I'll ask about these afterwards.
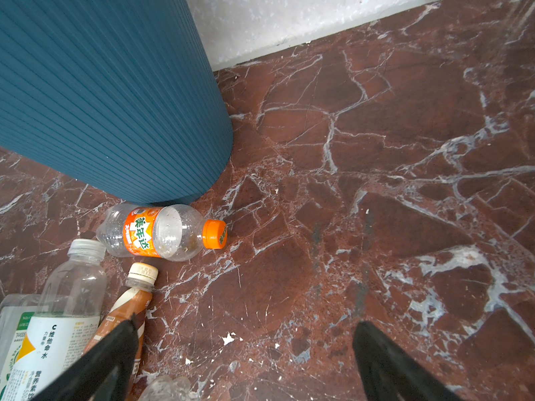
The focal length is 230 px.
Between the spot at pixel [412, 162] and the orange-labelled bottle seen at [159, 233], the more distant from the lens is the spot at pixel [412, 162].
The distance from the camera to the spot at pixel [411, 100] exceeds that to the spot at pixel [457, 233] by 6.2 centimeters.
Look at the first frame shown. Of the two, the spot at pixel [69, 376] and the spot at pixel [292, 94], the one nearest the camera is the spot at pixel [69, 376].
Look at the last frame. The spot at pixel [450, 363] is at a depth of 20.0 centimeters.
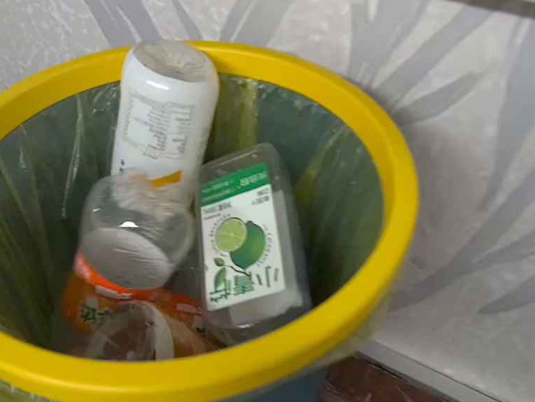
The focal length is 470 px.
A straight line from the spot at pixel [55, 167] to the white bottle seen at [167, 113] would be 10.0 centimeters long.
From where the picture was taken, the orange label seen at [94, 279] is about 26.8 centimeters away.
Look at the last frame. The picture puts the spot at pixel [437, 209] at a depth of 42.9 centimeters.
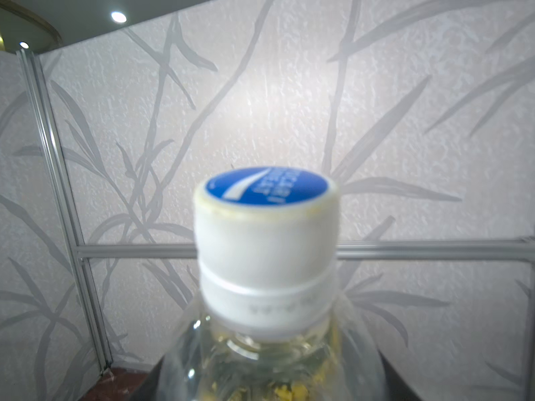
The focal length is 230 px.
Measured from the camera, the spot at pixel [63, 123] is 68.7 centimeters away.
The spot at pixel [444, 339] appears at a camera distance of 52.4 centimeters.
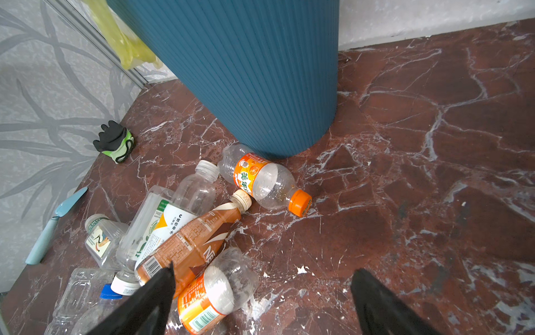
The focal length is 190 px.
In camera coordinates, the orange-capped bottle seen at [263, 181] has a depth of 25.5 centimeters.
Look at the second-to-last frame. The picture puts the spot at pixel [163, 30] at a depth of 56.2 centimeters.
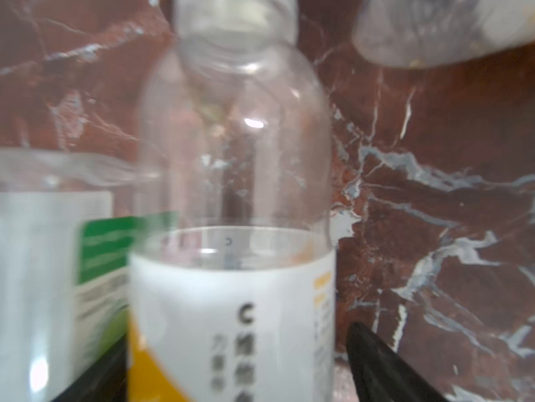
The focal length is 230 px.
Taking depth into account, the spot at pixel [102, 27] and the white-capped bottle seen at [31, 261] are 13.4 centimeters apart.
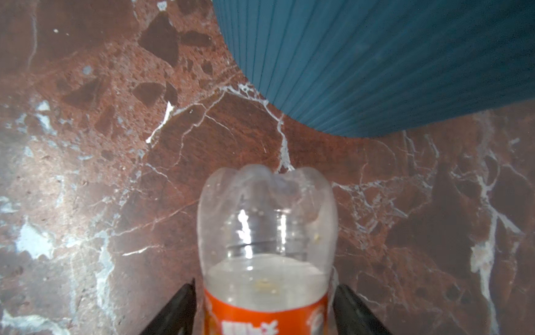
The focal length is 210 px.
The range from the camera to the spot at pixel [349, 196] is 14.2 centimeters.
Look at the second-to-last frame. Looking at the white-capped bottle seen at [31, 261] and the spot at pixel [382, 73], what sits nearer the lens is the white-capped bottle seen at [31, 261].
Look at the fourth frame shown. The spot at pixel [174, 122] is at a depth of 51.4 centimeters.
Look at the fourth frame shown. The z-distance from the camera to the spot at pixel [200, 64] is 17.7 centimeters.
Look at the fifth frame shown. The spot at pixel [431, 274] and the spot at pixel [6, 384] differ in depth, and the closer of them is the spot at pixel [6, 384].
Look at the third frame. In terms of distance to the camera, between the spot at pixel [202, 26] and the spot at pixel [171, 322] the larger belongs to the spot at pixel [171, 322].
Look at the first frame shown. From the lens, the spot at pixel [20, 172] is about 42.5 centimeters away.
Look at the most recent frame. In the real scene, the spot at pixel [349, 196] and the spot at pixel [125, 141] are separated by 14.5 centimeters, point to point.
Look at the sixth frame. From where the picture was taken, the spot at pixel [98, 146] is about 11.8 centimeters away.
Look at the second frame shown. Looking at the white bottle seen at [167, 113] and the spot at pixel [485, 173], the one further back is the spot at pixel [485, 173].
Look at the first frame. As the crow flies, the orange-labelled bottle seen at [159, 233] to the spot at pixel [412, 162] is 28.4 centimeters.
